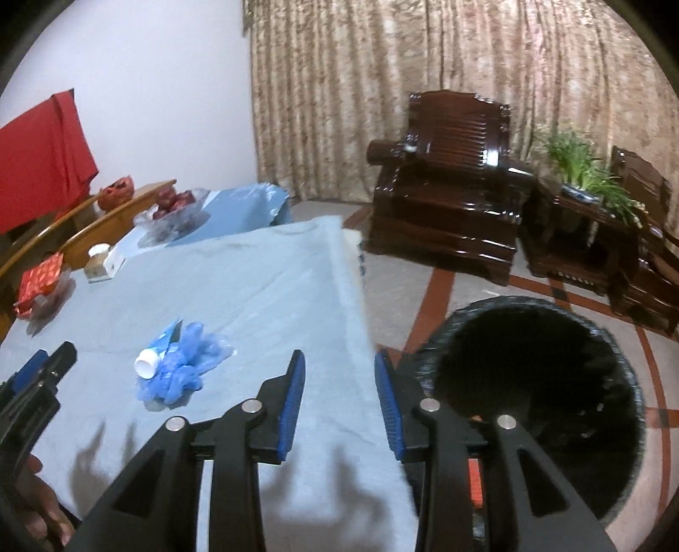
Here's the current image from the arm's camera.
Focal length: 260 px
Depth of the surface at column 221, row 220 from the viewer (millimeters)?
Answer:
approximately 719 mm
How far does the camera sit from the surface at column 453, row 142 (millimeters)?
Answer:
approximately 1428 mm
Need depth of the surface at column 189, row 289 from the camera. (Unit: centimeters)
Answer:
approximately 42.4 cm
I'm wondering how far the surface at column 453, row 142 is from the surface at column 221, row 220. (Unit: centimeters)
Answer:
approximately 153.1 cm
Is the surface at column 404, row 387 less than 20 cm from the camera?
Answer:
yep
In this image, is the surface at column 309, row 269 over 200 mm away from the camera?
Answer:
yep
